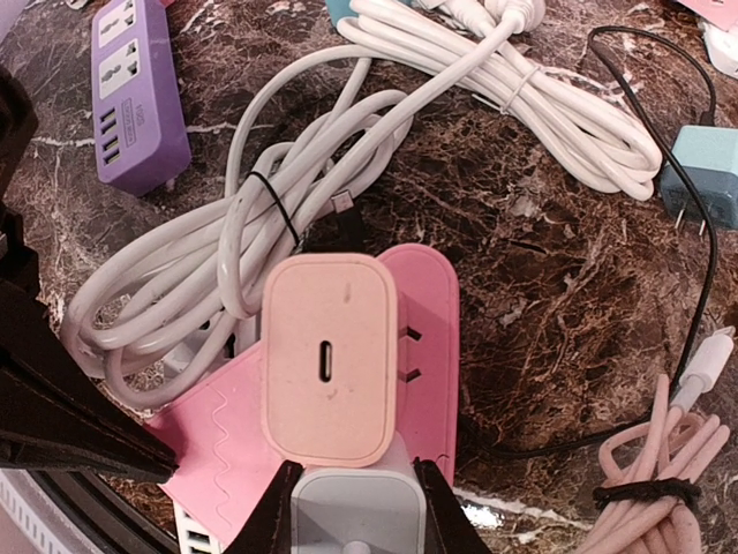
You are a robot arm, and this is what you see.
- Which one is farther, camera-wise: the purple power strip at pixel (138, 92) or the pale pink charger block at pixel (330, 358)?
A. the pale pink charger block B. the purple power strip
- B
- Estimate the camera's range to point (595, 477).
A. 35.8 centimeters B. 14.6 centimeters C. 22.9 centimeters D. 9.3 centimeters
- B
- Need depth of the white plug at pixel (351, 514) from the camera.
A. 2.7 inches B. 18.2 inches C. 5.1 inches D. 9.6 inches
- A
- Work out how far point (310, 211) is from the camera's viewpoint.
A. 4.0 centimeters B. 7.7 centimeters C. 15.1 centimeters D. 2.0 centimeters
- C
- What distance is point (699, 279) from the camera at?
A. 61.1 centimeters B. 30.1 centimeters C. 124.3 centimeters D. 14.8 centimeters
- D
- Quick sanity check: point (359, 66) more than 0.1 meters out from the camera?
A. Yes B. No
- A
